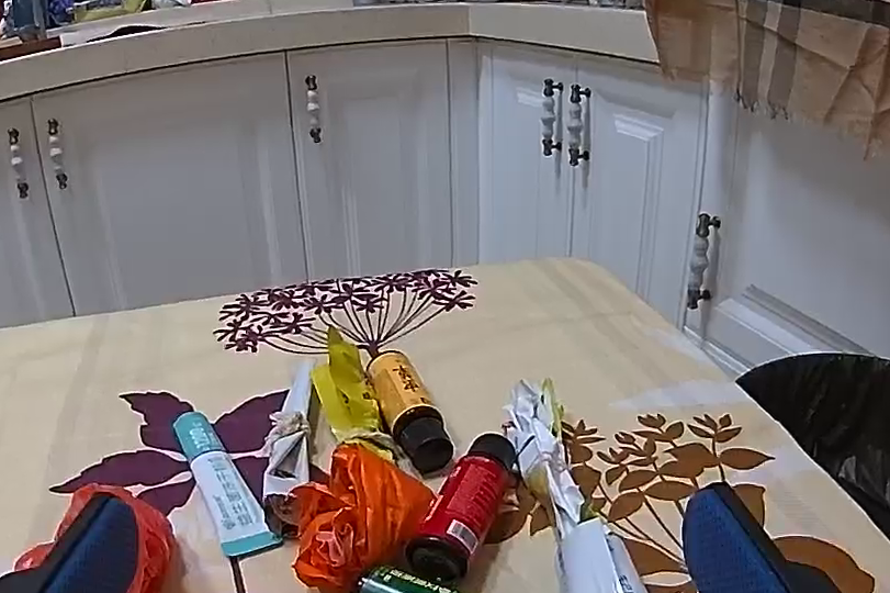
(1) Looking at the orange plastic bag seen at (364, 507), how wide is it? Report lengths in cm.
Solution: About 3.8 centimetres
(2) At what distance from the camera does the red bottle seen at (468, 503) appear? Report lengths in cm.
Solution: About 24.2 centimetres
